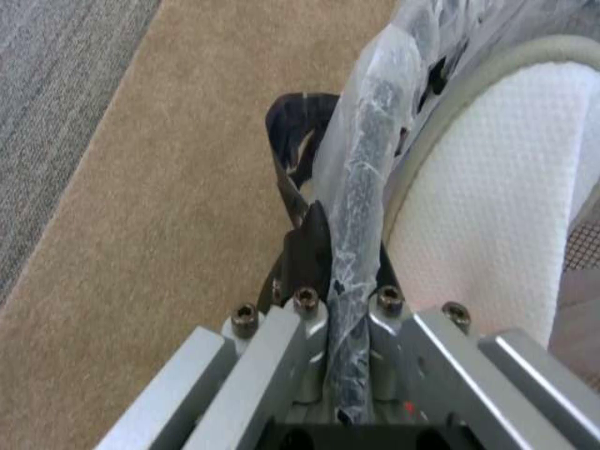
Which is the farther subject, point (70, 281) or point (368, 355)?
point (70, 281)

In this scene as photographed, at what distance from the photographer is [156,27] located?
49.0 cm

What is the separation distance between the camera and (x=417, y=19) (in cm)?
11.1

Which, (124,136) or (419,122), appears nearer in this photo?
(419,122)

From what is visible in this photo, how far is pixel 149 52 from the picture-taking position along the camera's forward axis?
1.549 feet

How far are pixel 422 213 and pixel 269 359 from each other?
0.375 ft

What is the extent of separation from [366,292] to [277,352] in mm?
39

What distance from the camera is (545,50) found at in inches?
5.17

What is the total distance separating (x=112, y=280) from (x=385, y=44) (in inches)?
14.84

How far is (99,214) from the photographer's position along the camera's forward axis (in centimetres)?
38.7

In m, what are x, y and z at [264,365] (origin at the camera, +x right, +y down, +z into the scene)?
(-0.009, 0.025, 0.073)

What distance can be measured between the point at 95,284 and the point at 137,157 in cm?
13.7

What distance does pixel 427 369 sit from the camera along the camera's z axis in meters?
0.082

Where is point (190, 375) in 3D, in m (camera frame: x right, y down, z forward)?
(-0.026, 0.026, 0.072)

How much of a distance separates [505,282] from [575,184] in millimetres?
45

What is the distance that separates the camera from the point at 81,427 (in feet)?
1.044

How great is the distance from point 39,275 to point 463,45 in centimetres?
45.0

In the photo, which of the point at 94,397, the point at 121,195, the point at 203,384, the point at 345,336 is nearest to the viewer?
the point at 203,384

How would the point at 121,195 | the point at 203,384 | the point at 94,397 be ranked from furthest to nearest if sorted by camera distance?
the point at 121,195
the point at 94,397
the point at 203,384

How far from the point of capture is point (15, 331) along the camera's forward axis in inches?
13.17

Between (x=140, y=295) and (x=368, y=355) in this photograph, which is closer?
(x=368, y=355)

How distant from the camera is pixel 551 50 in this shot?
131 mm

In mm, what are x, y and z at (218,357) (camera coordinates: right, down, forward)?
(-21, 25, 78)
